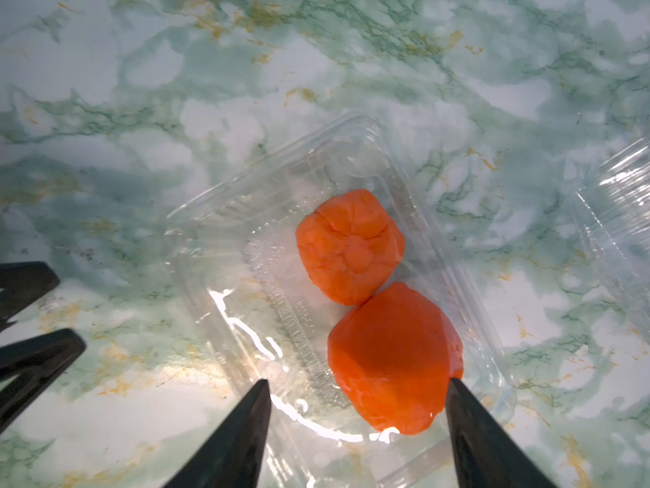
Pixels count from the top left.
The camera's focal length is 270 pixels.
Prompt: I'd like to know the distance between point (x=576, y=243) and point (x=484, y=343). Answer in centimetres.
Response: 10.7

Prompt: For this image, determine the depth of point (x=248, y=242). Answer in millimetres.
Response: 204

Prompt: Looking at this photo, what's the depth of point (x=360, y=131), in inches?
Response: 8.0

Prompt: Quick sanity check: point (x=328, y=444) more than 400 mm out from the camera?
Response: nope

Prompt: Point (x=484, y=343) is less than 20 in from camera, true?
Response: yep

